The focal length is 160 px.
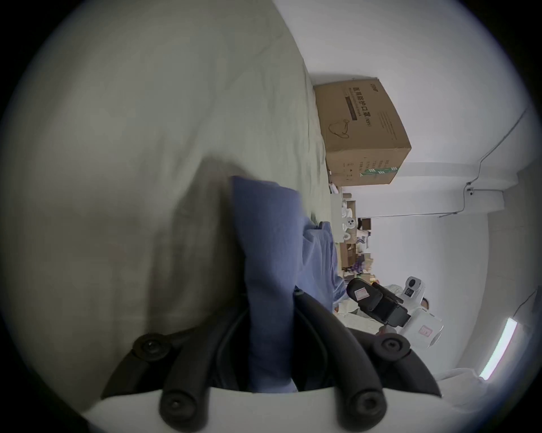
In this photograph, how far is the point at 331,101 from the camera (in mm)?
784

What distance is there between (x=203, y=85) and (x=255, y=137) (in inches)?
2.37

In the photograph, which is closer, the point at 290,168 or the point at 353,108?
the point at 290,168

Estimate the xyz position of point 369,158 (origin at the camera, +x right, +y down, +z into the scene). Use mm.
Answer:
(541, -327, 743)

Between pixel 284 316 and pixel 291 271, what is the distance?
24mm

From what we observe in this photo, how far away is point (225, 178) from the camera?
0.088m

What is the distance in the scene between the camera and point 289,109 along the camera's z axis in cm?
20.9

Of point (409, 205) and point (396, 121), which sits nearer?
point (396, 121)

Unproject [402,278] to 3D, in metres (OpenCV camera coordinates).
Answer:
(2.471, 1.155, 2.205)

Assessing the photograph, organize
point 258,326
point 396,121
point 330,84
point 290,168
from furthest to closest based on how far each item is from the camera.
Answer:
point 330,84 > point 396,121 > point 290,168 > point 258,326

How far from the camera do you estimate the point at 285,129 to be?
18.7 centimetres

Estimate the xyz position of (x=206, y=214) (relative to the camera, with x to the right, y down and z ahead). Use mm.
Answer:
(-32, -1, 75)

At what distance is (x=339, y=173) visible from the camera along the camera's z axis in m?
0.966

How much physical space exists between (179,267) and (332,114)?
1028 millimetres

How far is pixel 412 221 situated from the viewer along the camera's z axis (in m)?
2.262

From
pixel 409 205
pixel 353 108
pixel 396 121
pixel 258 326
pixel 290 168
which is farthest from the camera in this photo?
pixel 409 205

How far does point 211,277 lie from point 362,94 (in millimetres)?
1190

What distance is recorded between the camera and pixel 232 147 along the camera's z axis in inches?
3.63

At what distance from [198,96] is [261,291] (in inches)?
4.15

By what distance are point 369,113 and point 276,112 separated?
0.893 metres

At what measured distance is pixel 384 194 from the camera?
2.524m

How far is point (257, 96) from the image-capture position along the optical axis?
12.0 cm

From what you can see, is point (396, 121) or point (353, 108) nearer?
point (396, 121)
